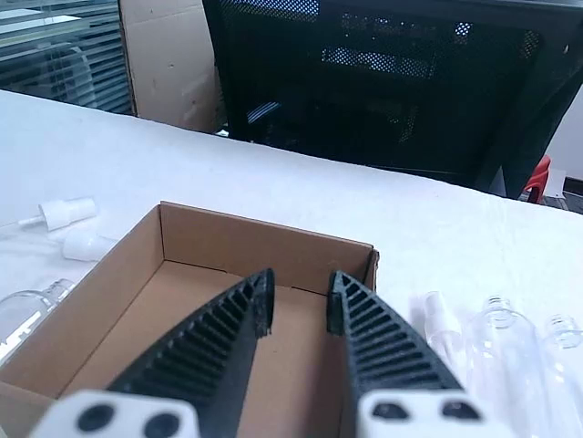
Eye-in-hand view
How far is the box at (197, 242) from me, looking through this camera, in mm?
That's 317 mm.
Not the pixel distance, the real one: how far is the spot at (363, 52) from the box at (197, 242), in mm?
Around 426 mm, point to point.
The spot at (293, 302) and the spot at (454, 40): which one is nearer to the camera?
The spot at (293, 302) is nearer.
